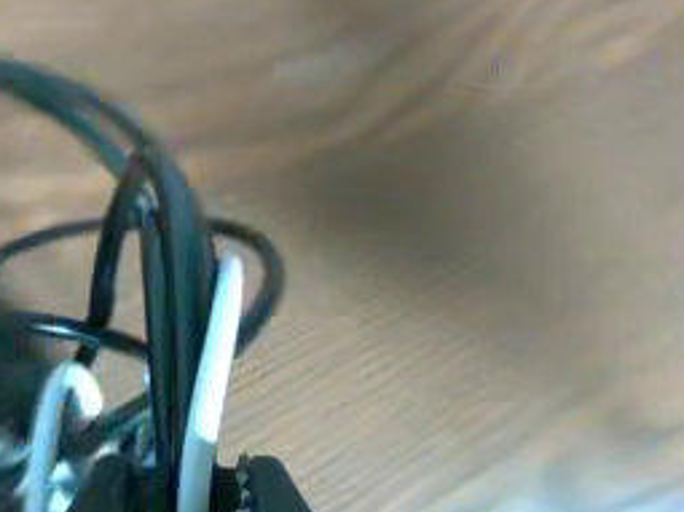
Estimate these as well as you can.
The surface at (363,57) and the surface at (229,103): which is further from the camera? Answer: Ranking the surface at (363,57) and the surface at (229,103) by depth, the farther comes out as the surface at (363,57).
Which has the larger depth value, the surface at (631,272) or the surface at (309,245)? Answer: Of the surface at (631,272) and the surface at (309,245), the more distant from the viewpoint is the surface at (631,272).
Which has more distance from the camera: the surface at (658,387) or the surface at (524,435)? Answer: Between the surface at (524,435) and the surface at (658,387), the greater distance from the camera belongs to the surface at (658,387).
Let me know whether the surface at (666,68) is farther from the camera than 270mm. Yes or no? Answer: Yes.
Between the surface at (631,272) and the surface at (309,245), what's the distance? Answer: The vector from the surface at (631,272) to the surface at (309,245) has a length of 256mm.
